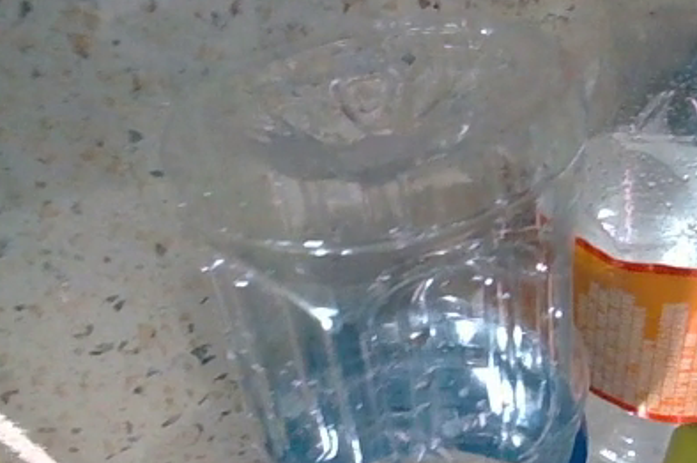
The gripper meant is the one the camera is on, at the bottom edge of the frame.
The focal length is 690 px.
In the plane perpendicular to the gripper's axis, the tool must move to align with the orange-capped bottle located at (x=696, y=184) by 6.6 centimetres to the right and 2.0 centimetres up.
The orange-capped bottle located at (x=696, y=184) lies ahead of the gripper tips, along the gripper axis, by 4.4 centimetres.
